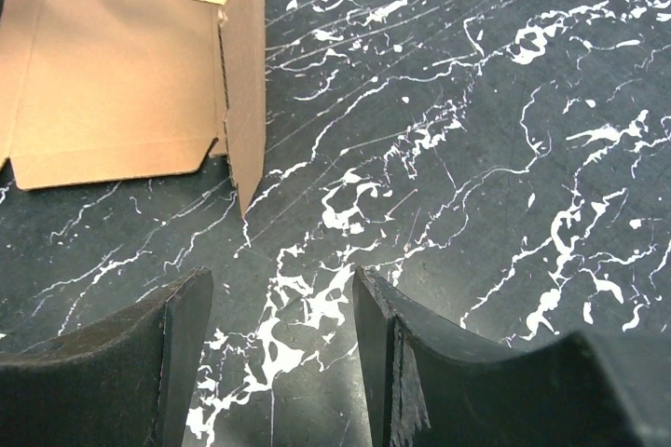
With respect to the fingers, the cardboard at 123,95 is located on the left.
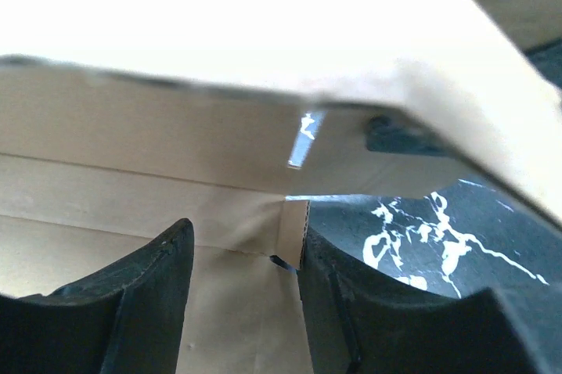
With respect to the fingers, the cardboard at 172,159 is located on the left.
